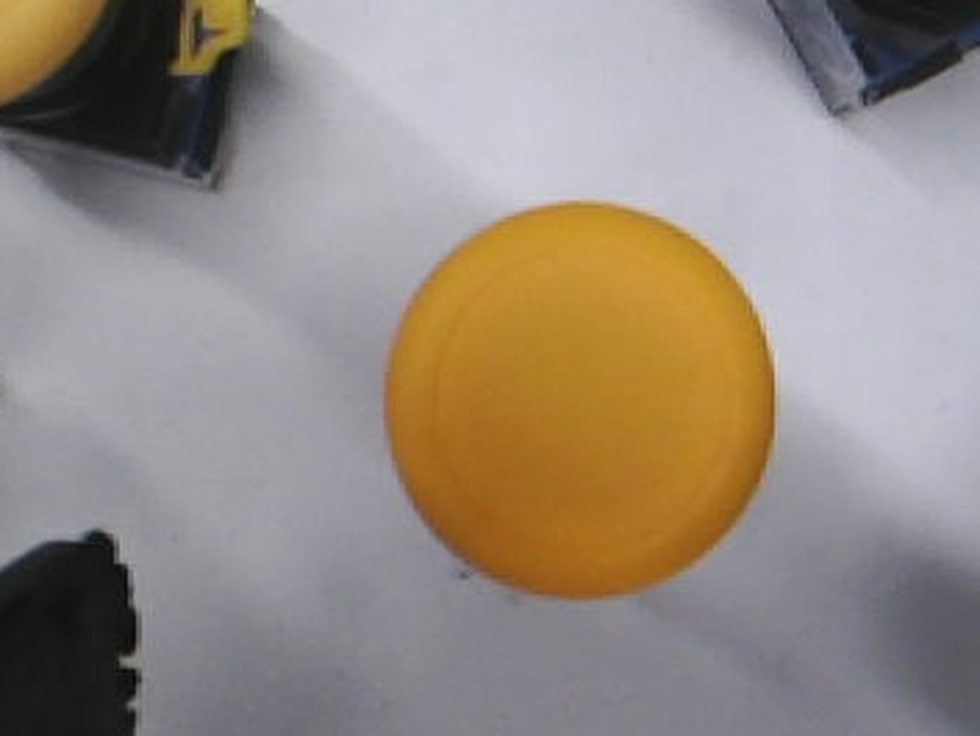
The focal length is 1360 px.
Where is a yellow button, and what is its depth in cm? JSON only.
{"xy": [581, 379], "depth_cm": 13.0}
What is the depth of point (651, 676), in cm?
20.2
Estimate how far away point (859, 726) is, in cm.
20.3
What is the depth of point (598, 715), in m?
0.201
